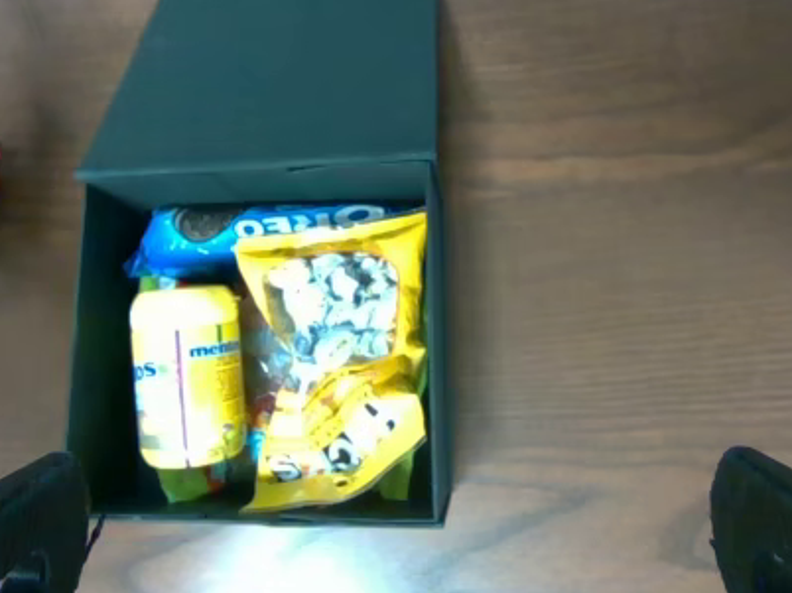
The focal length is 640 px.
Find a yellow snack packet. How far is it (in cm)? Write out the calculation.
Location: (331, 278)
Edges: (329, 229), (342, 501)
Apparent size = √((342 − 329)² + (501 − 229)²) = 272 px
True size ≈ 14.3 cm
Depth = focal length × true size / apparent size = 640 × 14.3 / 272 = 33.6 cm
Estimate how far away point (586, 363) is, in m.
0.379
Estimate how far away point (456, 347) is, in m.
0.391
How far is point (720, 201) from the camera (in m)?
0.385
